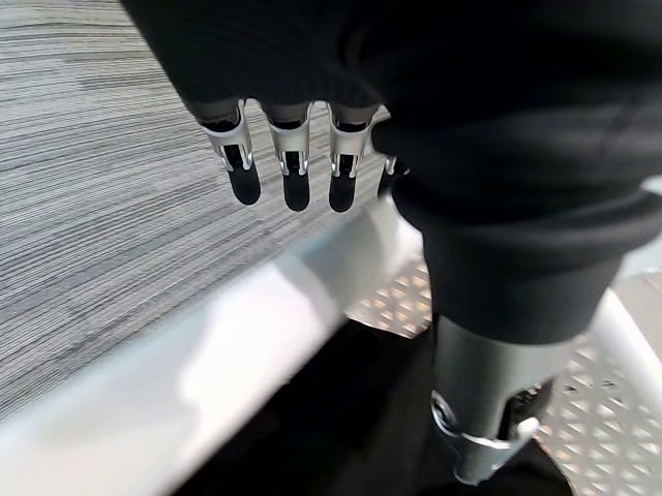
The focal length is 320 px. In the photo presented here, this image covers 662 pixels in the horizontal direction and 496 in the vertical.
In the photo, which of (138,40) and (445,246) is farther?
(138,40)

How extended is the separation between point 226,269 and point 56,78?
1.585 ft

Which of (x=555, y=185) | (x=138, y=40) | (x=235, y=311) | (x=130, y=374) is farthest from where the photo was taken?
(x=138, y=40)

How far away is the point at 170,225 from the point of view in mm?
622

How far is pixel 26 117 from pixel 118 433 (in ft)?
2.398

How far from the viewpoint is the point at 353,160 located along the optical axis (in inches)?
6.06

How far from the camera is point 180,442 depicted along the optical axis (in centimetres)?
10.1

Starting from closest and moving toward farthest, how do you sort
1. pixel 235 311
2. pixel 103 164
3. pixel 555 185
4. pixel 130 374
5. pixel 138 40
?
pixel 555 185 < pixel 130 374 < pixel 235 311 < pixel 103 164 < pixel 138 40

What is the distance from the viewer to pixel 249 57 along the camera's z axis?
6.9 cm

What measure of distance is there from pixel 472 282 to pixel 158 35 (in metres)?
0.087

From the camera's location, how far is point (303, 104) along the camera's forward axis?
114 mm

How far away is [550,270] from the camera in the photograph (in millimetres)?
65

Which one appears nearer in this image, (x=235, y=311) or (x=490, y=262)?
(x=490, y=262)

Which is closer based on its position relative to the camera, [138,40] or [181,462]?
[181,462]

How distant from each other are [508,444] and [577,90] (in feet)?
0.329

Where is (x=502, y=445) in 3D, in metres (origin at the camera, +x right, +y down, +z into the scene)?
(0.052, 0.057, 0.102)

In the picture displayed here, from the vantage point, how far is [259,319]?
12.4 cm

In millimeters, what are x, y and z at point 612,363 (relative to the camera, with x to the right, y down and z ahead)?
(137, 48, 159)

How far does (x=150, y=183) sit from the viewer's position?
634 mm

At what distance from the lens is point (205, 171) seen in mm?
717

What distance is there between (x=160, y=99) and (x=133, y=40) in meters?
0.172

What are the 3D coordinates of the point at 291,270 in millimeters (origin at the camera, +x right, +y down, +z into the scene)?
(-19, 2, 136)

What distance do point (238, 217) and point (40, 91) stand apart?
0.409 meters
